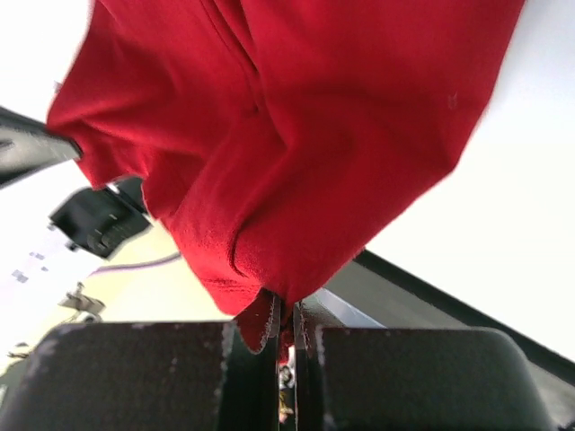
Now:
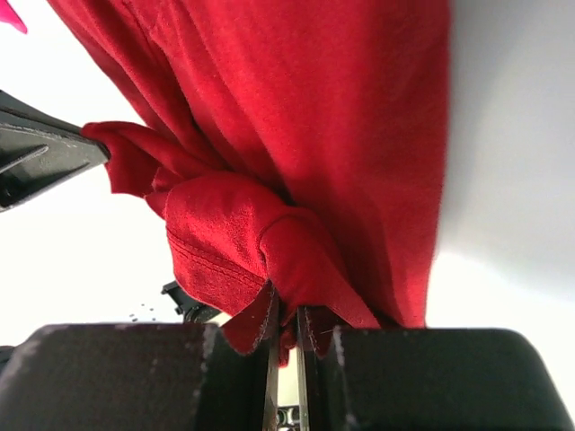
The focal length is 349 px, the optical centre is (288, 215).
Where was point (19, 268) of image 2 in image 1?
out of view
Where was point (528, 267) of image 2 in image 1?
out of view
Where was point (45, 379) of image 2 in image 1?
on the gripper
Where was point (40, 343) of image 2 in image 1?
on the gripper
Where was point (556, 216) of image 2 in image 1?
out of view
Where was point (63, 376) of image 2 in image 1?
on the gripper
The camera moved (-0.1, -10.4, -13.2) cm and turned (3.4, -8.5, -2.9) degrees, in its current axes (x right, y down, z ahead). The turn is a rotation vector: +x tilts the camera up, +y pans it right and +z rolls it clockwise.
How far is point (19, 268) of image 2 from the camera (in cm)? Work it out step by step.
Match in image 1: out of view, so can't triangulate
Estimated depth ≈ 68.2 cm
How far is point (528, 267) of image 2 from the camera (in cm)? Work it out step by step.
Match in image 1: out of view, so can't triangulate
Estimated depth ≈ 12.5 cm
